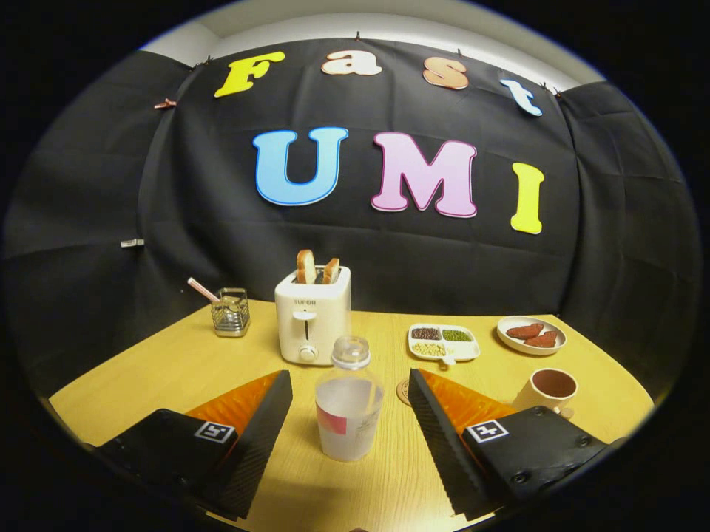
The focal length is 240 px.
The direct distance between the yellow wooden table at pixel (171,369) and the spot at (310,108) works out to 93.5 centimetres.
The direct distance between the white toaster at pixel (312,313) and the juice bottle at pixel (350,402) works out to 21.5 centimetres.
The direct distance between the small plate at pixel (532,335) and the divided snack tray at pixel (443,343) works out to 25.7 centimetres.
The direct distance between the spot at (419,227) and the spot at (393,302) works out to 28.8 centimetres.
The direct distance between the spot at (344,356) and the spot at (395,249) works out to 60.5 centimetres.
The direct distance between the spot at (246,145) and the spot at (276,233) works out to 38.5 centimetres.
